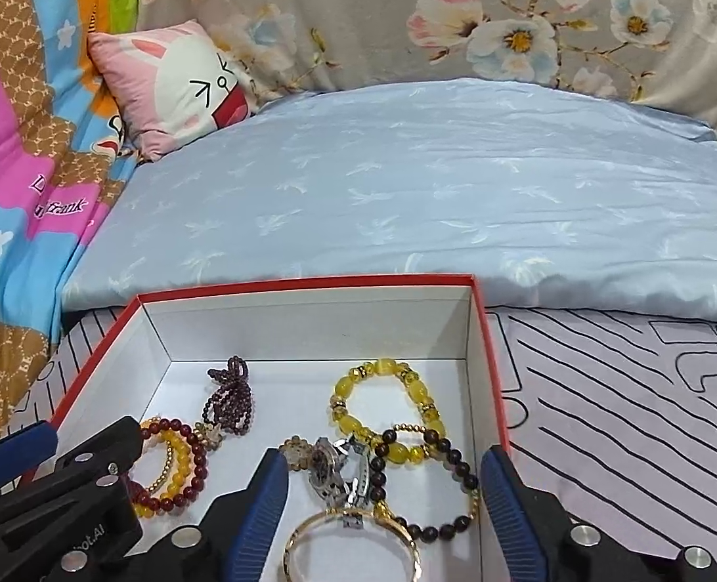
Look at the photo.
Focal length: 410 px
If you stretched a string from the spot at pixel x=704, y=467 straight to the spot at pixel x=73, y=512, how long would it be?
Answer:
Roughly 0.289 m in a straight line.
Is the spot at pixel x=704, y=467 in excess of 0.064 m from the lens? Yes or no?
Answer:
Yes.
What's the distance from my viewpoint to the spot at pixel x=73, y=512?
Answer:
0.070 m, roughly.
How far would I have to move to get from the spot at pixel x=430, y=103 to the spot at pixel x=404, y=98 in a straight line?
Answer:
About 0.083 m.
I want to know how far the spot at pixel x=188, y=566 is from the spot at pixel x=257, y=114.
Answer:
About 0.982 m, straight-line.
Camera-to-spot at pixel x=628, y=121 range?
Answer:
0.705 m from the camera.
What distance is the spot at pixel x=188, y=566 from the camera at?
Answer:
Around 0.060 m.
I want to know how far the spot at pixel x=430, y=103 is from the camera.
Answer:
It's roughly 0.771 m from the lens.
